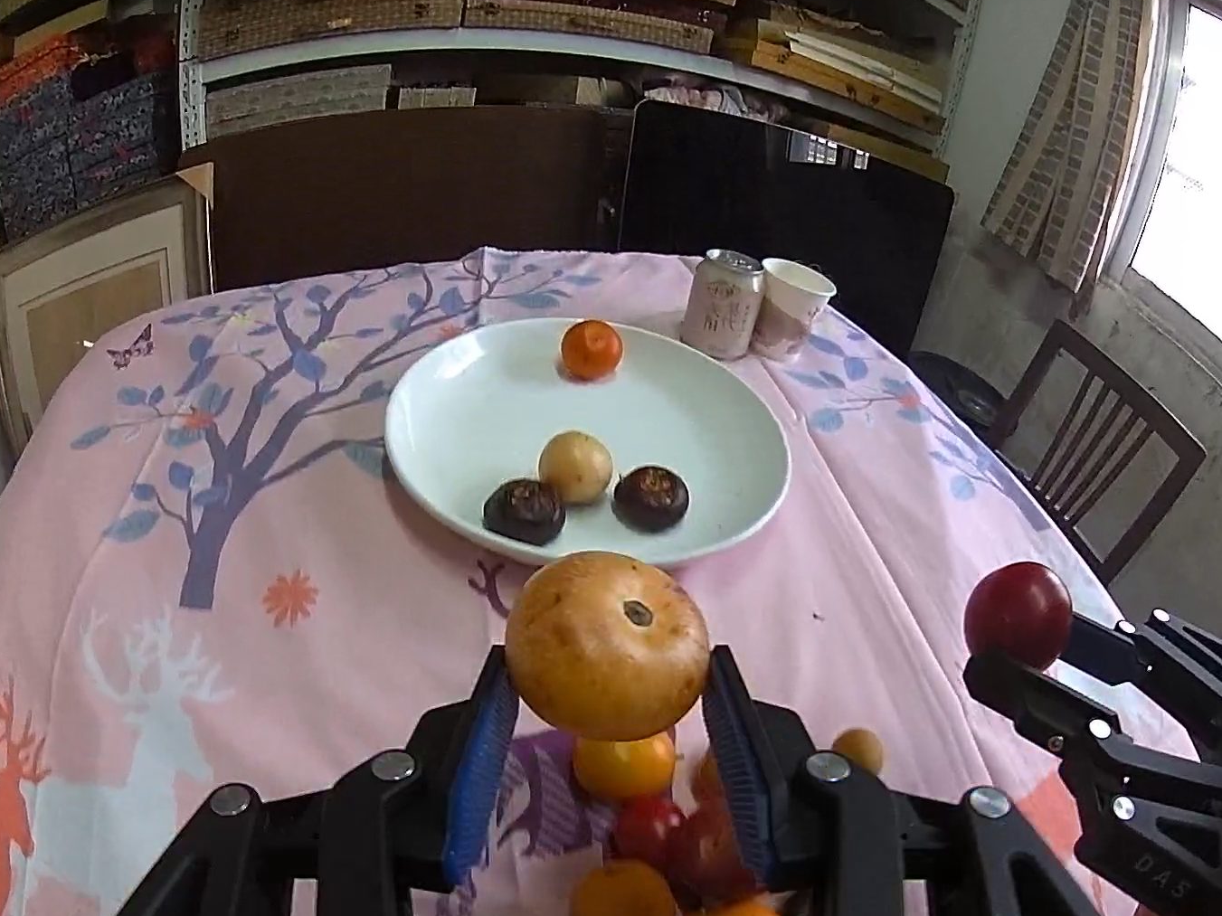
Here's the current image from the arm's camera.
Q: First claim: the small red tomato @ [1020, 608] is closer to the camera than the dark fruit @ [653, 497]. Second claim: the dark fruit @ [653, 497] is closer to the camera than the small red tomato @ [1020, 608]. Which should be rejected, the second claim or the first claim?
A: the second claim
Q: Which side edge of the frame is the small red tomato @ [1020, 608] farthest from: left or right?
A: left
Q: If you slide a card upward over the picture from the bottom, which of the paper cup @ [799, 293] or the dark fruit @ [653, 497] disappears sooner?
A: the dark fruit
